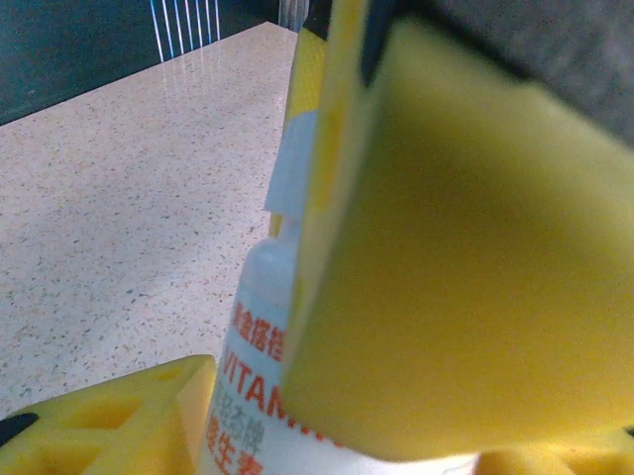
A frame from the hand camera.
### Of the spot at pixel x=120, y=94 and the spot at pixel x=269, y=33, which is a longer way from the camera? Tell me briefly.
The spot at pixel x=269, y=33 is further away.

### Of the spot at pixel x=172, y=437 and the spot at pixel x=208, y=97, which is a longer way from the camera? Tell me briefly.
The spot at pixel x=208, y=97 is further away.

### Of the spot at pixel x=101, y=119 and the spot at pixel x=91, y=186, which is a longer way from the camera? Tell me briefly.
The spot at pixel x=101, y=119 is further away.

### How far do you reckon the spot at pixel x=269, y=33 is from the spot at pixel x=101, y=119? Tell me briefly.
approx 33.6 cm

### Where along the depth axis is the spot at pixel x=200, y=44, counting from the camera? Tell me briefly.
Somewhere near 55.9 cm.

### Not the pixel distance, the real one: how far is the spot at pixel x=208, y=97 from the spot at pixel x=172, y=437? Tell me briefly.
Looks like 46.8 cm.

